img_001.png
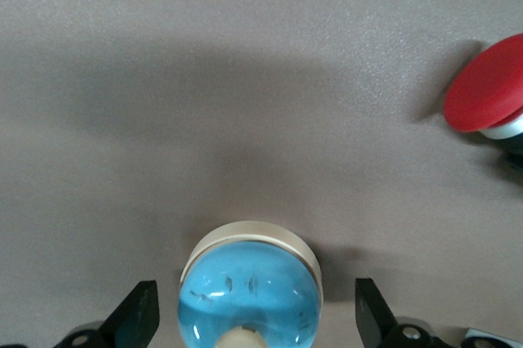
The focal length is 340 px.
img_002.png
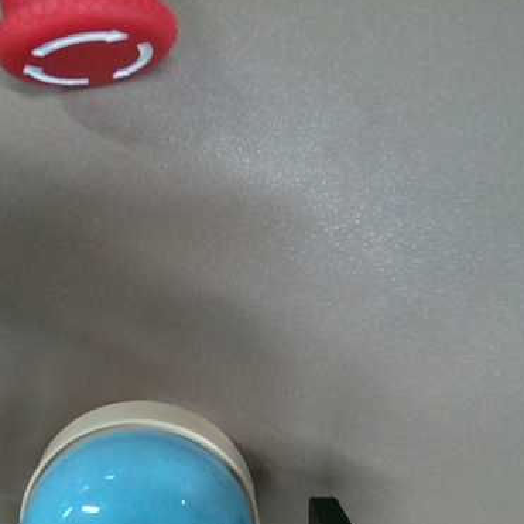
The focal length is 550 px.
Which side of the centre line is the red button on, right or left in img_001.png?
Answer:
Right
